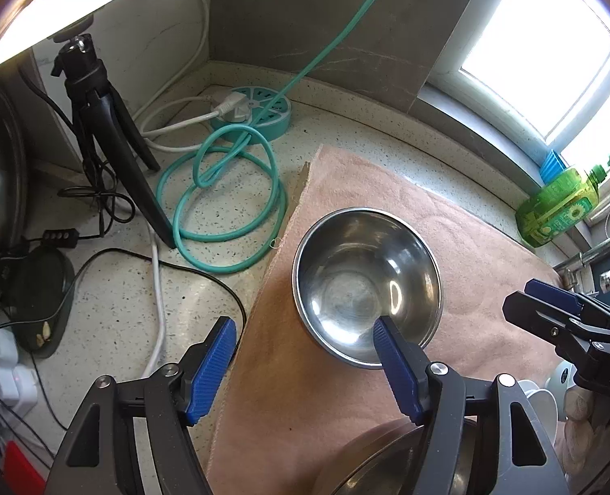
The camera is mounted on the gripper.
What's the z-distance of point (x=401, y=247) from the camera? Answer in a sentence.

The distance between the lens and point (x=401, y=247) is 18.3 centimetres.

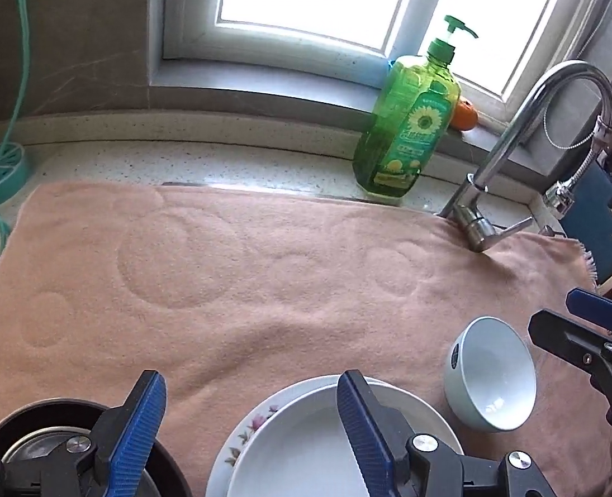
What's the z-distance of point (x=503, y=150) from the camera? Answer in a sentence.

The distance between the lens and point (x=503, y=150) is 37.4 centimetres.

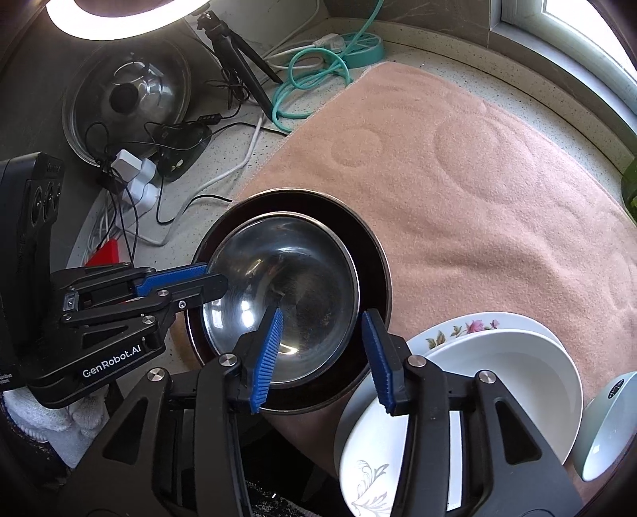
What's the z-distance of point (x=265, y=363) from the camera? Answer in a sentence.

The distance between the lens and point (x=265, y=363) is 8.3 centimetres.

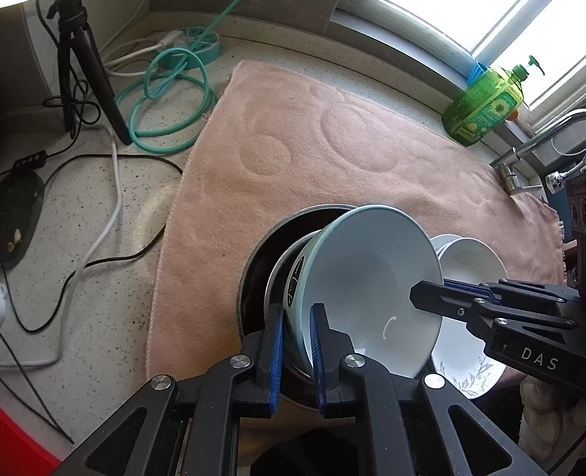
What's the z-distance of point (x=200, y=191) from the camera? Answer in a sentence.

The distance between the lens and point (x=200, y=191) is 23.2 centimetres.

